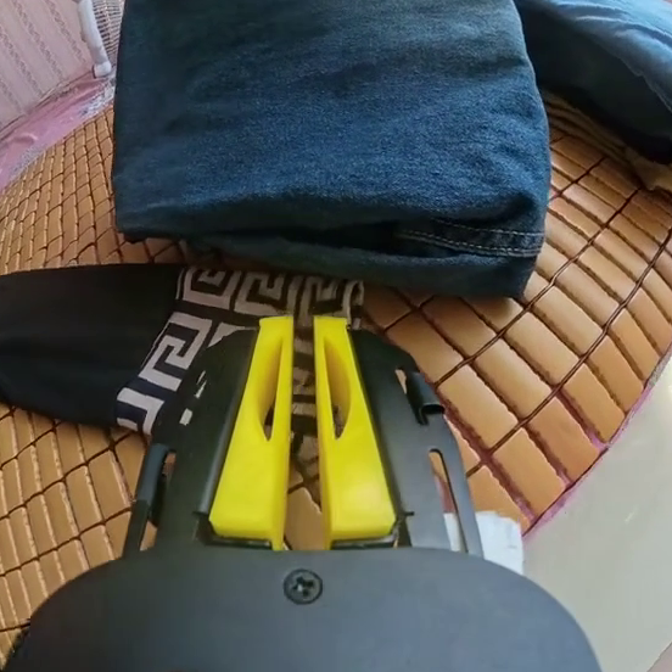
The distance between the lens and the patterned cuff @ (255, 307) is 180 mm.
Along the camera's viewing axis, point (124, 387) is 167 mm out.
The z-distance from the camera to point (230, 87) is 159 mm.
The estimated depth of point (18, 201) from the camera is 348 mm.
